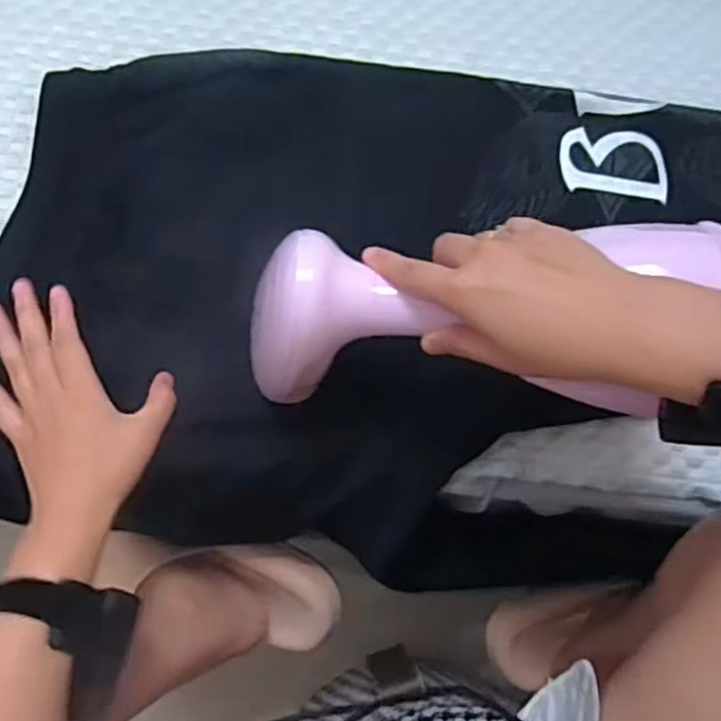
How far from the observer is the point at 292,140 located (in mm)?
554

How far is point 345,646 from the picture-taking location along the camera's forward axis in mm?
1034

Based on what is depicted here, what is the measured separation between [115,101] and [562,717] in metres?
0.52

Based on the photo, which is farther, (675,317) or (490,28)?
(490,28)

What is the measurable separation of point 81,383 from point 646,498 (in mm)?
393

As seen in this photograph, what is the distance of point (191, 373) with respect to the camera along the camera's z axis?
515 millimetres

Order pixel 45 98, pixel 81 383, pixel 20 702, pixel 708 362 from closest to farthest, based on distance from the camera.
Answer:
pixel 708 362, pixel 20 702, pixel 81 383, pixel 45 98

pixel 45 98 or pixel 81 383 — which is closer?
pixel 81 383

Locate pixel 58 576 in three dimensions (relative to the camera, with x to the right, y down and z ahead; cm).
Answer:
(-16.2, 11.3, 40.0)

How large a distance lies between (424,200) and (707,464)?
11.06 inches

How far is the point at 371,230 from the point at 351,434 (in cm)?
15.4

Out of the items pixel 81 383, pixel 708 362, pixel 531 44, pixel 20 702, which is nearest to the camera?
pixel 708 362

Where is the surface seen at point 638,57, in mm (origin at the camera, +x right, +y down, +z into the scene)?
(235, -261, 601)

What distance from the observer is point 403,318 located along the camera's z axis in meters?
0.40

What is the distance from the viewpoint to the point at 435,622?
40.18 inches

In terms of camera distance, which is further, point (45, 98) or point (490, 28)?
point (490, 28)

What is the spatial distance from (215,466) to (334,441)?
86mm

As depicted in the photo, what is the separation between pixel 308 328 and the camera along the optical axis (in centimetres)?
39.9

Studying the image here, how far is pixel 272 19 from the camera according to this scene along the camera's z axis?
58.0 centimetres

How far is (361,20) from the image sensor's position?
0.59m

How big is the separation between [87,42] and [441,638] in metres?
0.84

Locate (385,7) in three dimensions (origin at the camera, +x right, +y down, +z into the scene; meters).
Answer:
(0.021, -0.303, 0.592)

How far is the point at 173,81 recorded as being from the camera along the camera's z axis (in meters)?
0.54
